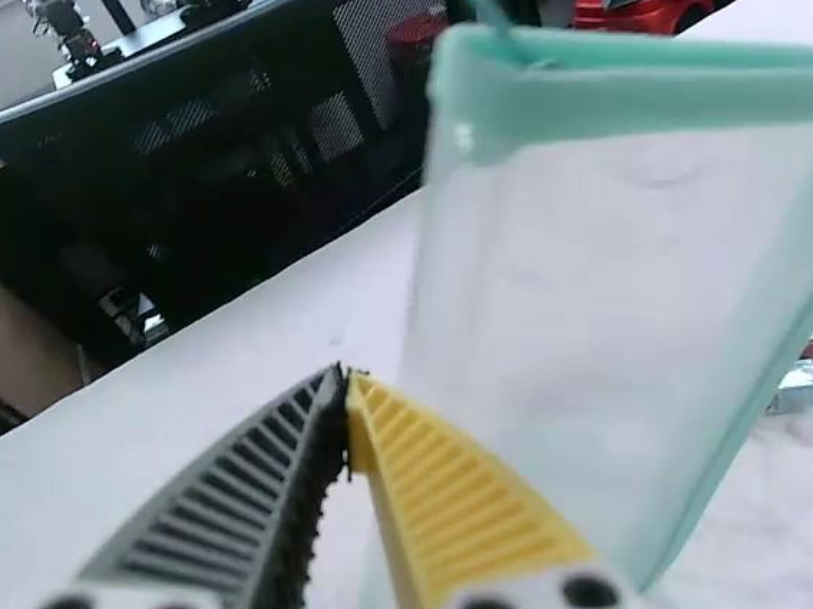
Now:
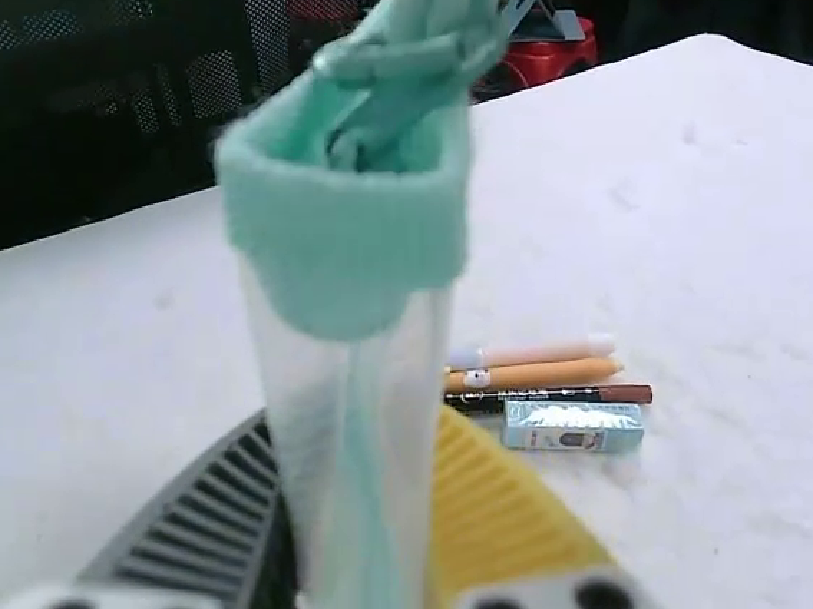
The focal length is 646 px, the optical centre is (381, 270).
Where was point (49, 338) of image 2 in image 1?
[242, 385]
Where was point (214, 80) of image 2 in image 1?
[332, 126]
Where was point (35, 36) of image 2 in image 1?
[180, 128]
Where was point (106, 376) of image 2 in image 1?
hidden
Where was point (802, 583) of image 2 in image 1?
out of view
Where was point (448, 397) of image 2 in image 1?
hidden
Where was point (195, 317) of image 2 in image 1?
[359, 345]
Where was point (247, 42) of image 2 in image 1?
[354, 83]
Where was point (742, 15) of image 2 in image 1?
out of view
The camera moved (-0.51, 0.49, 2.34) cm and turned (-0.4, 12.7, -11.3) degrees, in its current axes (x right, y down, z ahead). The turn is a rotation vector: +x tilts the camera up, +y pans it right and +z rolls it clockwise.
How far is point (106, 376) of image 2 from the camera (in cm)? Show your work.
Match in image 1: hidden, so can't triangulate
Estimated depth ≈ 34.0 cm
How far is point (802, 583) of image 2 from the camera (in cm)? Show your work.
Match in image 1: out of view, so can't triangulate
Estimated depth ≈ 23.4 cm
